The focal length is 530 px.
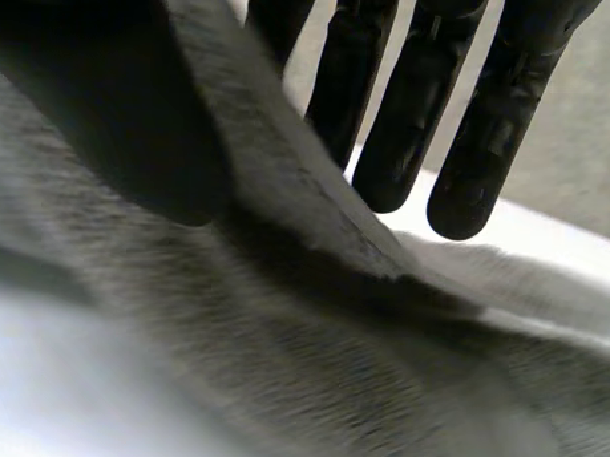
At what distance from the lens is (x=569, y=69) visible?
56.3cm

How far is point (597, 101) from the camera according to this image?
548mm

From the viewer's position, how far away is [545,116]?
1.921 feet

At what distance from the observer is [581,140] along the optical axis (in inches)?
22.16

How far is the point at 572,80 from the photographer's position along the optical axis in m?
0.56

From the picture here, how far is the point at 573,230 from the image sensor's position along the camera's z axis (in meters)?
0.56
